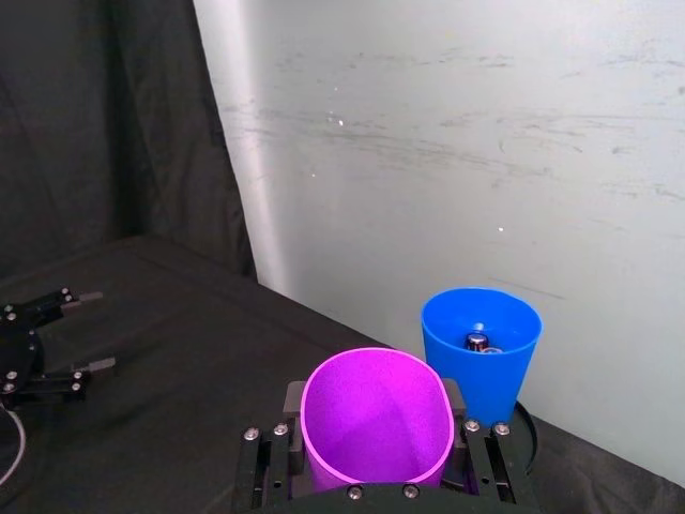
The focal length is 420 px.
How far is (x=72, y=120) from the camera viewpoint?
2.309 feet

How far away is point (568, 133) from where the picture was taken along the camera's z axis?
54.3cm

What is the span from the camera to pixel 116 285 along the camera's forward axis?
648 millimetres

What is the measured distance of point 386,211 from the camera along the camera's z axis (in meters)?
0.79

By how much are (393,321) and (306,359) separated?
0.46 meters

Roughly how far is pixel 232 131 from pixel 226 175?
0.475 feet

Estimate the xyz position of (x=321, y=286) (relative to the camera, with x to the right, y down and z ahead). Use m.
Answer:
(-0.049, 0.070, 1.030)

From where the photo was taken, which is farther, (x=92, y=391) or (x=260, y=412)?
(x=92, y=391)

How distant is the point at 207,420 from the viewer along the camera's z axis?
40.4 centimetres

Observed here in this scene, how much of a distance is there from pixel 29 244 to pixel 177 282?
0.31 metres

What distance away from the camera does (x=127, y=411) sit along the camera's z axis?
0.42m

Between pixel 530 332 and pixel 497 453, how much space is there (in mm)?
114

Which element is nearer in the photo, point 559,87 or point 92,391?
point 92,391

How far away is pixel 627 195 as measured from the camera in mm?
526

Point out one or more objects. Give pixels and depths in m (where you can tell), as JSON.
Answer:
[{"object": "blue cup", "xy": [482, 349]}, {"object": "purple cup", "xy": [375, 425], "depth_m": 0.170}]

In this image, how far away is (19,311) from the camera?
35.3 cm

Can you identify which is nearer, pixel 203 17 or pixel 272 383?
pixel 272 383

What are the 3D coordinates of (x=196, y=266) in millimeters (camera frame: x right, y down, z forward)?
(-240, 14, 696)
